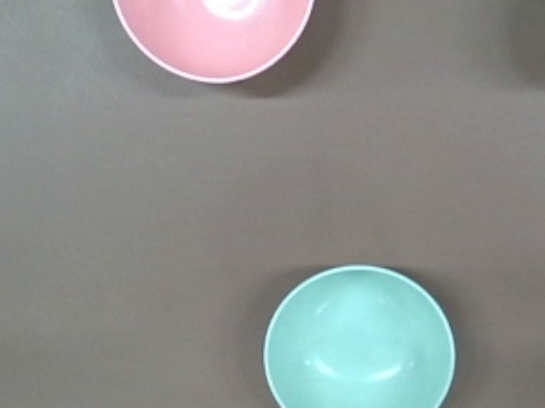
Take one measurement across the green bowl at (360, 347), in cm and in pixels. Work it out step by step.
Actual size ≈ 13.9 cm
Opposite edges: (264, 355), (455, 355)
Size in the image = 455 - 264 = 191 px
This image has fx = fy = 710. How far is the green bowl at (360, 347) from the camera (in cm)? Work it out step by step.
Distance = focal length × actual size / size in the image = 710 × 13.9 / 191 = 51.7 cm
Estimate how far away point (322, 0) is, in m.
0.505
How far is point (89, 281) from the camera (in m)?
0.549
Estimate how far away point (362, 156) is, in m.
0.526
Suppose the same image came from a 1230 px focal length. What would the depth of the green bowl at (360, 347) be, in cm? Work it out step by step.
Distance = focal length × actual size / size in the image = 1230 × 13.9 / 191 = 89.5 cm
